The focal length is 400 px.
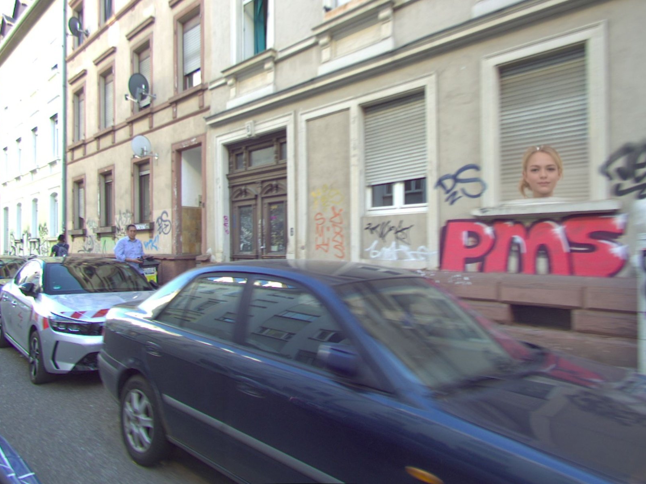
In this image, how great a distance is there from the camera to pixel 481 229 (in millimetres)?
5462

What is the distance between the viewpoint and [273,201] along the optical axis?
8311 mm

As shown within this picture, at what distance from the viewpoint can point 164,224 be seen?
10.8 m

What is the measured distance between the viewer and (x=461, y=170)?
5608mm

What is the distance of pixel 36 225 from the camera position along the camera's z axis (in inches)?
741

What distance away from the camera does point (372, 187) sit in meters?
6.82

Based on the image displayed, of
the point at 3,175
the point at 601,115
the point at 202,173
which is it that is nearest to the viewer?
the point at 601,115

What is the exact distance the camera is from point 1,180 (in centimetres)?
2256

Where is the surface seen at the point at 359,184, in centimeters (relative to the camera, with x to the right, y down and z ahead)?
(60, -94, 670)

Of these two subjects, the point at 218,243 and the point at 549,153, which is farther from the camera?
the point at 218,243

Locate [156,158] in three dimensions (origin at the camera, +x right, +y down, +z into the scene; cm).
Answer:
(-461, -226, 1105)

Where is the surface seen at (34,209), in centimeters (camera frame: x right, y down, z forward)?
(-1369, -153, 1879)

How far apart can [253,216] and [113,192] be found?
6.72 metres

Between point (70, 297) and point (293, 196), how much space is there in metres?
4.08

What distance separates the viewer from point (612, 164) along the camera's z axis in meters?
4.50

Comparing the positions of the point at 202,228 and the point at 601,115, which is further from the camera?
the point at 202,228

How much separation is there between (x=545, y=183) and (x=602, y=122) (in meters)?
1.11

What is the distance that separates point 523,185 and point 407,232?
171 cm

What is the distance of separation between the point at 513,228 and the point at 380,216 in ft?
6.61

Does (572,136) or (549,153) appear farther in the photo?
(549,153)

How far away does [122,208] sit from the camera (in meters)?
12.4

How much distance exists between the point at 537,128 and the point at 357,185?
106 inches

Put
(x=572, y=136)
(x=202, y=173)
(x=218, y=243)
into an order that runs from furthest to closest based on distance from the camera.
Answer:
(x=202, y=173) → (x=218, y=243) → (x=572, y=136)
